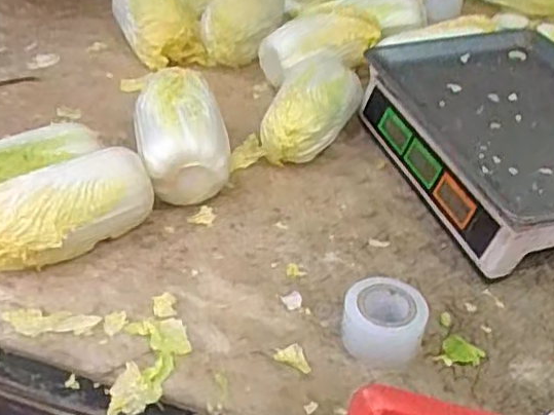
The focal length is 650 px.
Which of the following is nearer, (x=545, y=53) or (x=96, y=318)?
(x=96, y=318)

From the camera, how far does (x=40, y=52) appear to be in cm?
100.8

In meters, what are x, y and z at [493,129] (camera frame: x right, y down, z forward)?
(0.229, -0.082, 0.702)

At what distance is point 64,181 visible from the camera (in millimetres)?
621

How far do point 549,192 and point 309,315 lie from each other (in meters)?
0.255

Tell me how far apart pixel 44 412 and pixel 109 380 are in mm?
62

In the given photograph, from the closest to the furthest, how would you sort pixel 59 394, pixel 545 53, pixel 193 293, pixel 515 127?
pixel 59 394 → pixel 193 293 → pixel 515 127 → pixel 545 53

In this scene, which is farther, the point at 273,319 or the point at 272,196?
the point at 272,196

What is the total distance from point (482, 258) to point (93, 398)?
377 millimetres

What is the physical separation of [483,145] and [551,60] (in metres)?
0.221

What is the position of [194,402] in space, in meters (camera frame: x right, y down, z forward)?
(-0.067, 0.159, 0.530)

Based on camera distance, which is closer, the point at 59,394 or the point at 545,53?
the point at 59,394

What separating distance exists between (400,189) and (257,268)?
0.676ft

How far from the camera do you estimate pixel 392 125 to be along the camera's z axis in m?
0.778

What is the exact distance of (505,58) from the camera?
2.709ft

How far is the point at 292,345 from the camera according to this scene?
0.561 m

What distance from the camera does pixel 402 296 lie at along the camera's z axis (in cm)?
57.2

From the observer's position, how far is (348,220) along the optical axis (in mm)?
718

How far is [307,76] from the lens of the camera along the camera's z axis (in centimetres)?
80.1

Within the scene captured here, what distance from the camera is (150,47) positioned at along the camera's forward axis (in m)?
0.924

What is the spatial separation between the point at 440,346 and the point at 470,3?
0.781m

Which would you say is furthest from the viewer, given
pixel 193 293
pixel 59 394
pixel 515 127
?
pixel 515 127

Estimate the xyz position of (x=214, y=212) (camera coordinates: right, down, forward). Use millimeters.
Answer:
(-69, 5, 712)
